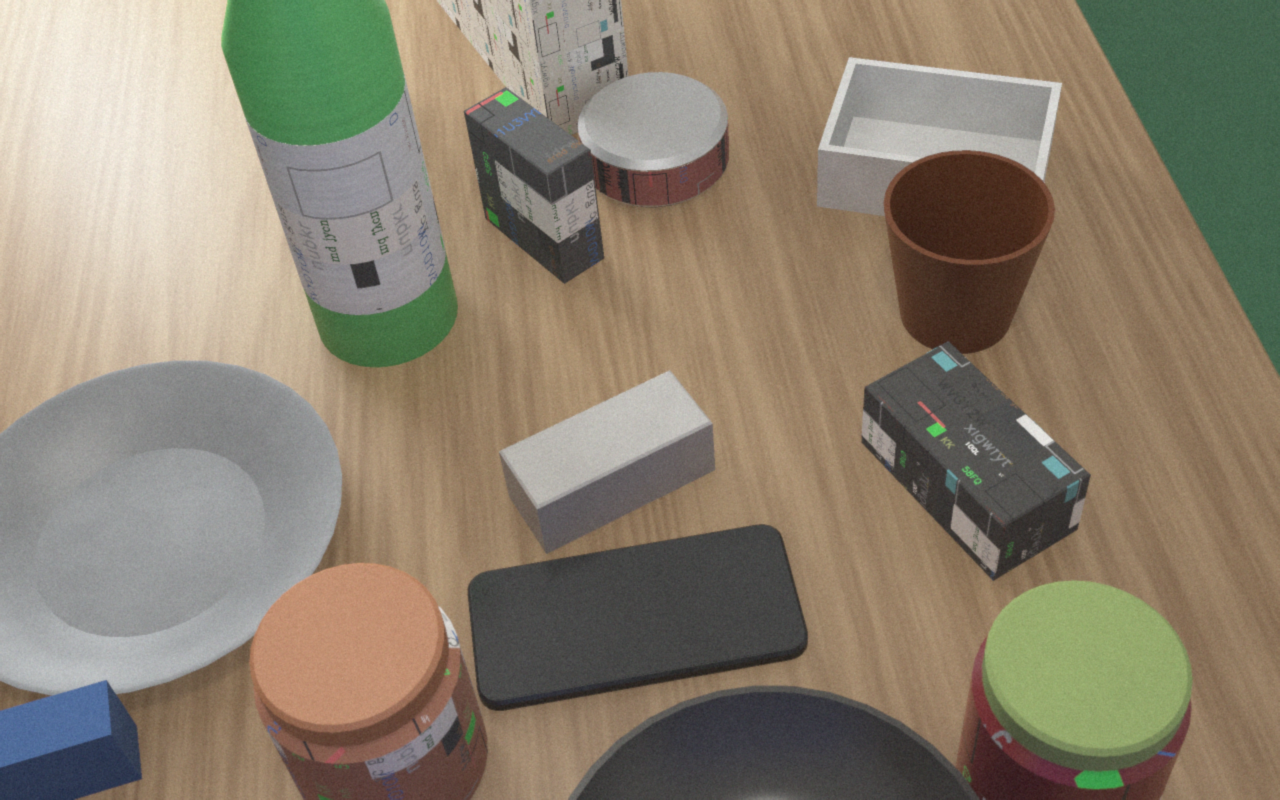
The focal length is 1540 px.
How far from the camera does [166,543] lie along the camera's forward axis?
0.733 m

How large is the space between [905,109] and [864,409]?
24.0cm

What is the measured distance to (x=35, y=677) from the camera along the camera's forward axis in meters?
0.670

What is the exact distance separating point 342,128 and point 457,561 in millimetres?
205

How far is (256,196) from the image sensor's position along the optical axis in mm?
899

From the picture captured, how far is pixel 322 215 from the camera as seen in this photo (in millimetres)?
722

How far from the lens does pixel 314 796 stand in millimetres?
602

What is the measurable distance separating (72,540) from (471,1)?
1.332 feet

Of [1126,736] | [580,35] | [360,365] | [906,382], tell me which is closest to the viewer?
[1126,736]

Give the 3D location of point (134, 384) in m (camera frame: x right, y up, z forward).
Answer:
(-0.257, 0.008, 0.780)

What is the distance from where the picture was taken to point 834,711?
24.39 inches

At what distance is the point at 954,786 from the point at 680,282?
331 mm

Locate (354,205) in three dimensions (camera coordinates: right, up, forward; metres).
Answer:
(-0.133, 0.091, 0.719)

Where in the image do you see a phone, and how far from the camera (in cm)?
(634, 617), 68.2 cm

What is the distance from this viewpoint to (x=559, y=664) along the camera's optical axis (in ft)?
2.196

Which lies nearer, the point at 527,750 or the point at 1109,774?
the point at 1109,774

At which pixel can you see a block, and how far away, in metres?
(608,460), 0.703 metres

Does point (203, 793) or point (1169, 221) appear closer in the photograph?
point (203, 793)

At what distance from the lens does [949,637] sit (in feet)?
2.209
